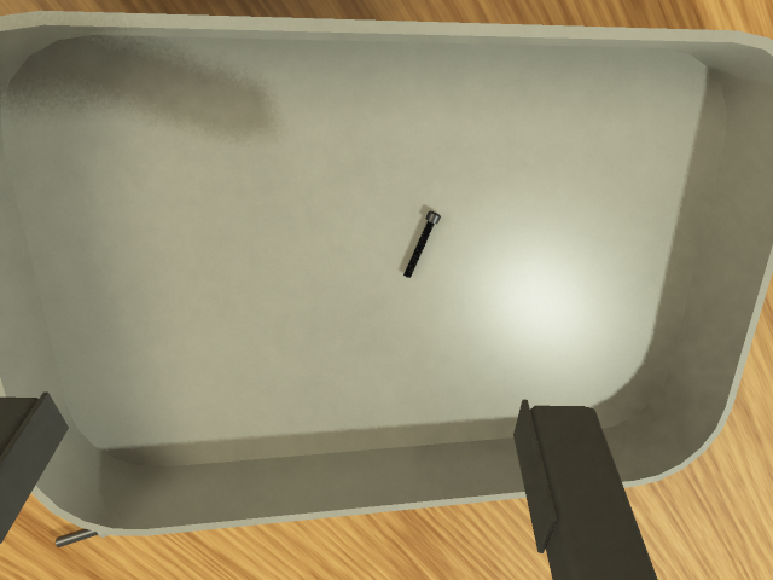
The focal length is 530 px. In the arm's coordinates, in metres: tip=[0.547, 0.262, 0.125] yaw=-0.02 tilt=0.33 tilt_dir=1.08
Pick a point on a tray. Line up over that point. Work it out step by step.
Tray: pixel (298, 227)
Going straight down, the gripper lands at: (294, 271)
Offset right in the image ~ 0.002 m
Offset up in the image ~ 0.015 m
Image right, in the arm's axes = (cos(yaw), sin(yaw)) = (cos(-0.02), sin(-0.02)) = (1.000, -0.020)
Image up, in the arm's axes = (-sin(yaw), cos(yaw)) = (0.020, 1.000)
Move = offset right * image right + offset up * image up = 0.002 * (1.000, -0.020) + 0.015 * (0.020, 1.000) = (0.002, 0.015) m
Target = tip + move = (0.547, 0.262) + (0.002, 0.015) = (0.549, 0.277) m
Distance to move = sqrt(0.002**2 + 0.015**2) = 0.015 m
Lined up before the move (within 0.02 m)? 0.015 < 0.02, so yes
